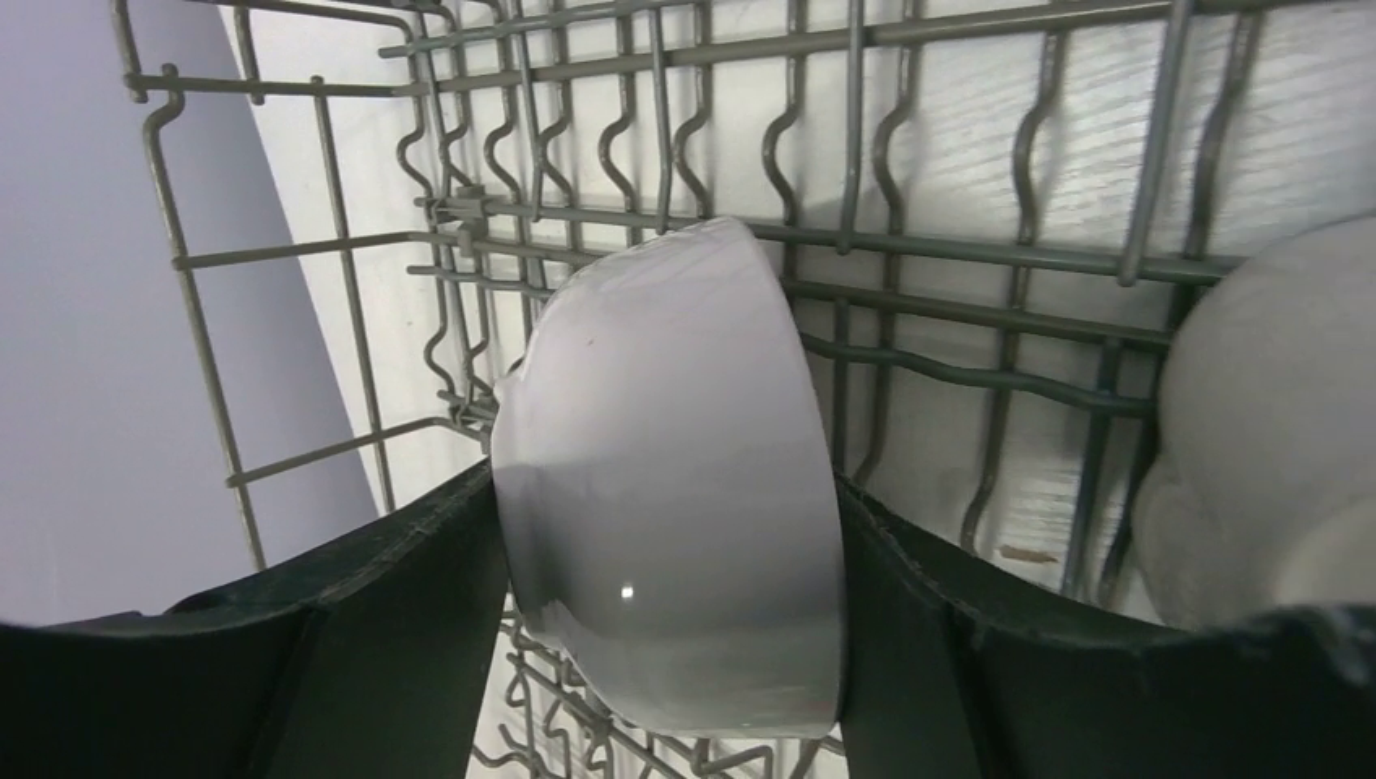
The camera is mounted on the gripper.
depth from camera, the plain white bowl seen at (661,469) vs the dish rack seen at (901,260): closer
In the photo, the dish rack seen at (901,260) appears, relative to the plain white bowl seen at (661,469), more to the right.
The way the dish rack seen at (901,260) must go, vertically in the frame, to land at the plain white bowl seen at (661,469) is down.
